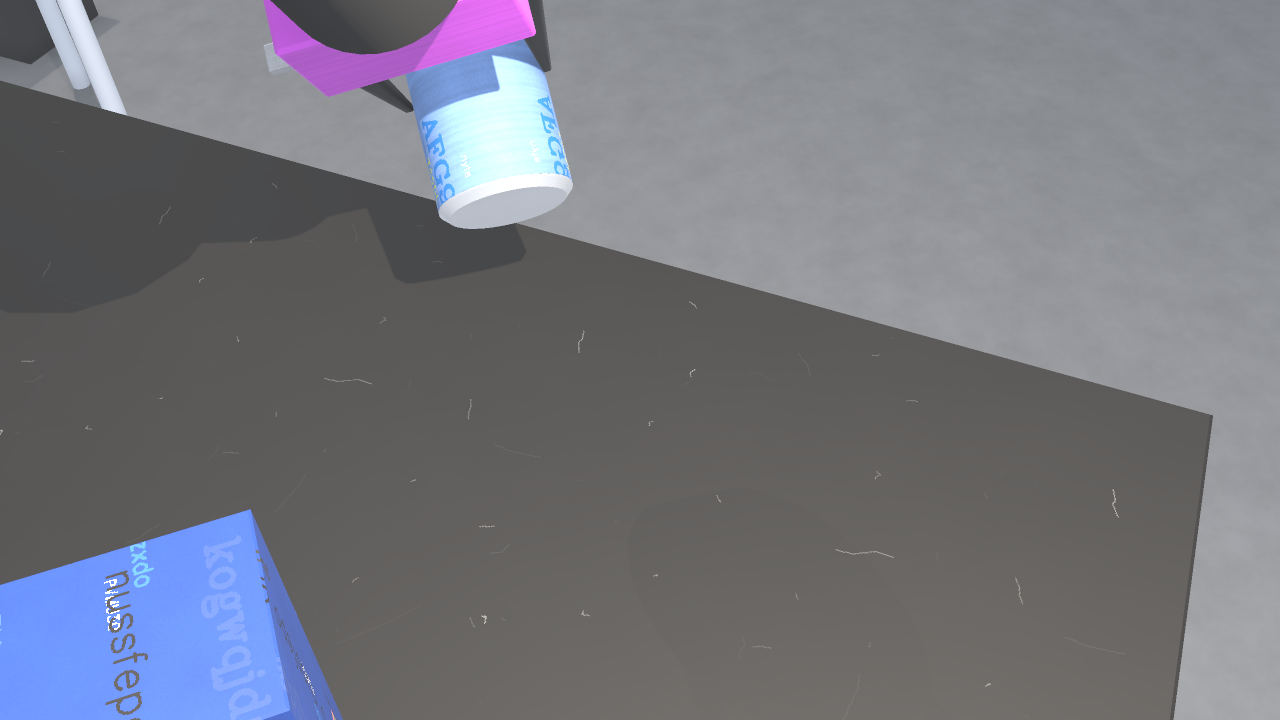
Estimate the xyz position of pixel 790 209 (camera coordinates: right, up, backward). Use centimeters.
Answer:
(22.0, 22.0, -171.9)

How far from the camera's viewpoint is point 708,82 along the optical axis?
1.945m

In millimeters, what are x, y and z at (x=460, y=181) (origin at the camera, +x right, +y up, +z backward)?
(-82, 82, -539)

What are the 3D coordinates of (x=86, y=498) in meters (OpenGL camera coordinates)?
(-0.280, -0.070, -0.594)

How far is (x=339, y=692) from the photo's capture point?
519mm

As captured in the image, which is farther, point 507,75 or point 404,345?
point 404,345

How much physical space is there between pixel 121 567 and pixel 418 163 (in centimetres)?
153.0

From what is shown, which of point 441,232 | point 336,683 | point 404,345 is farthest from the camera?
point 441,232

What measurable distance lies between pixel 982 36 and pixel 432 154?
66.57 inches

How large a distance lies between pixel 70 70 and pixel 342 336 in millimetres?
1552

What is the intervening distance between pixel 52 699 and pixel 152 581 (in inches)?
1.55

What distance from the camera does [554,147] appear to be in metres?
0.553

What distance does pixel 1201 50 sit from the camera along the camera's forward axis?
1.985 metres

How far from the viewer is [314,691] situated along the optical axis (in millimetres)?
378

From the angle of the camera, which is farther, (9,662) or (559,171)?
(559,171)

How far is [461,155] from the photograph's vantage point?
0.539 metres

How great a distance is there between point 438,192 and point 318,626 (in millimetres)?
209

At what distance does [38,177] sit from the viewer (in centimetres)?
77.4

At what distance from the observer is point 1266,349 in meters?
1.513

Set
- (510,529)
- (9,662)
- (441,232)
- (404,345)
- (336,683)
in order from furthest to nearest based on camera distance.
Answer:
(441,232)
(404,345)
(510,529)
(336,683)
(9,662)

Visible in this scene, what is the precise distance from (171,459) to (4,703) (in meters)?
0.315

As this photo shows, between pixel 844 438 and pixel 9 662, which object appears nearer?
pixel 9 662

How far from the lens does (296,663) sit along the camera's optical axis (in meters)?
0.351
